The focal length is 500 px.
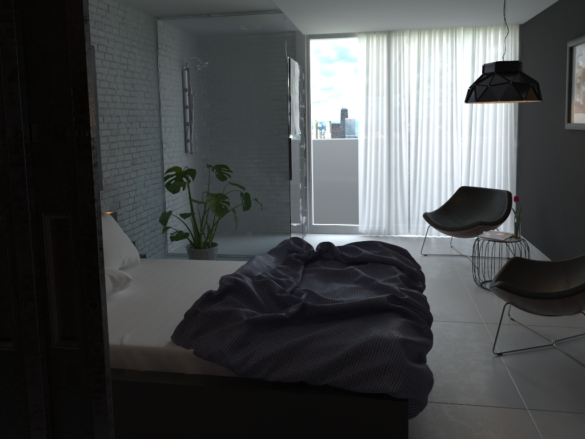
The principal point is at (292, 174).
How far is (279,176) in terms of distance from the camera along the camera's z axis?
5.27 m

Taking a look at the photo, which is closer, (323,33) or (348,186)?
(323,33)

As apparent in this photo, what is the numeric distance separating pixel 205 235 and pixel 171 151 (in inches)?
38.5

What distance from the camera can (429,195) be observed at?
242 inches

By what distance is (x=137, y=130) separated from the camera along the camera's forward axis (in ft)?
16.2

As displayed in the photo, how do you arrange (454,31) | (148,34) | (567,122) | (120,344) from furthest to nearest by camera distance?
(454,31), (148,34), (567,122), (120,344)

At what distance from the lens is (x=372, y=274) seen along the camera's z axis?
116 inches

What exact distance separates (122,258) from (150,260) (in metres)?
0.39

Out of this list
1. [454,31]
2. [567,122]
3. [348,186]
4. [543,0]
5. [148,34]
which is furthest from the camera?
[348,186]

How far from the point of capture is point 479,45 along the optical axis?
5884mm

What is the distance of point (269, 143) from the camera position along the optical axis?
5.25 metres

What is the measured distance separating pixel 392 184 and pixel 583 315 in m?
2.84

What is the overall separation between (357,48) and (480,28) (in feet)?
4.68

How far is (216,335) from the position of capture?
230cm

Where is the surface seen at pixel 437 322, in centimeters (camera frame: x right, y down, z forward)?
(104, 105, 361)

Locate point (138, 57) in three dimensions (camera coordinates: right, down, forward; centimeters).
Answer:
(-151, -115, 494)

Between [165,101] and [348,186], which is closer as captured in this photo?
[165,101]

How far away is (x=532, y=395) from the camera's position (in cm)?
264

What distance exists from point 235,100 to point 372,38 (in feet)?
6.36

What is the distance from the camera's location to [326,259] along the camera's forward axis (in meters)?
3.30

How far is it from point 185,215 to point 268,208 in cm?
86

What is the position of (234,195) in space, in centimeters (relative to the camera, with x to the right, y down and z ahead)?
(-62, 22, 537)

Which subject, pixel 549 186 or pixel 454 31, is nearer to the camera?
pixel 549 186
